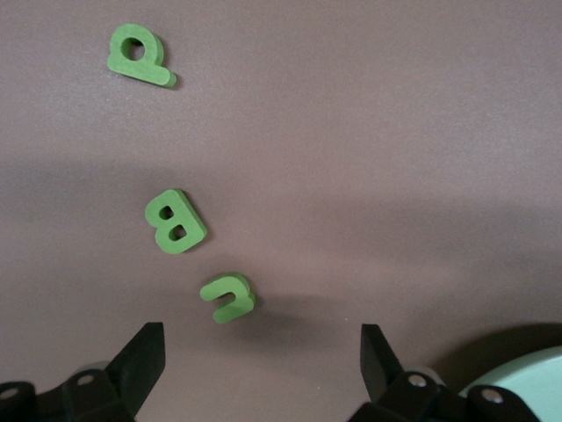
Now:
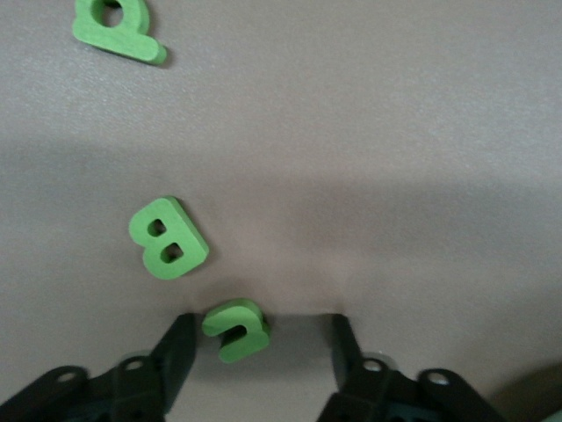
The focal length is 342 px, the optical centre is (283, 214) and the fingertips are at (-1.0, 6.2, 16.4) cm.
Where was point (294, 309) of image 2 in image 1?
[276, 281]
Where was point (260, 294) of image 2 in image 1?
[247, 268]
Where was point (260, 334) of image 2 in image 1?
[246, 300]
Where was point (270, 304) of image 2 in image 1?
[255, 277]
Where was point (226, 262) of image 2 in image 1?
[220, 241]
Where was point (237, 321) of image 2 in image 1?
[228, 289]
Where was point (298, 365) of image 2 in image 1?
[278, 327]
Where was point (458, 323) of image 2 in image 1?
[411, 296]
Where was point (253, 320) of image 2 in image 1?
[241, 288]
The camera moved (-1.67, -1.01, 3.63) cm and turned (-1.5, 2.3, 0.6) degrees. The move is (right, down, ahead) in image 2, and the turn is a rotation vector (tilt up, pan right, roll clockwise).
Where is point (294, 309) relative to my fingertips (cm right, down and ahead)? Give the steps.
Match in image 1: (276, 281)
Lens distortion: small
With the camera's turn undone = (276, 281) rotated by (1.5, -2.3, -0.6) degrees = (263, 272)
Disparity in y = 272 - 309 = -37 px
Pixels from centre = 272 - 214 = 58 px
Depth = (focal length * move down - pixels from centre * move ahead) / disparity = (342 * (-1.01) - 58 * 3.63) / (-37) = (-345.42 - 210.54) / (-37) = -555.96 / (-37) = 15.0 cm
Right of the camera = (x - centre x) * depth / focal length = (294 - 283) * 15.0 / 342 = 0.5 cm
Down from the camera = (y - centre y) * depth / focal length = (309 - 214) * 15.0 / 342 = 4.2 cm
Offset = (right, down, depth) - fingertips = (0.5, 4.2, 15.0) - (-1.0, 6.2, 16.4) = (1.5, -2.0, -1.4) cm
If I closed now, would that point be between the fingertips? no
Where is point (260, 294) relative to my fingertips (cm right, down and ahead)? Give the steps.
Match in image 1: (247, 268)
Lens distortion: small
With the camera's turn undone = (247, 268) rotated by (1.5, -2.3, -0.6) degrees = (234, 260)
Disparity in y = 260 - 294 = -34 px
Pixels from centre = 260 - 214 = 46 px
Depth = (focal length * move down - pixels from centre * move ahead) / disparity = (342 * (-1.01) - 46 * 3.63) / (-34) = (-345.42 - 166.98) / (-34) = -512.4 / (-34) = 15.1 cm
Right of the camera = (x - centre x) * depth / focal length = (260 - 283) * 15.1 / 342 = -1.0 cm
Down from the camera = (y - centre y) * depth / focal length = (294 - 214) * 15.1 / 342 = 3.5 cm
Offset = (right, down, depth) - fingertips = (-1.0, 3.5, 15.1) - (-1.0, 6.2, 16.4) = (0.0, -2.7, -1.3) cm
If I closed now, would that point be between the fingertips? no
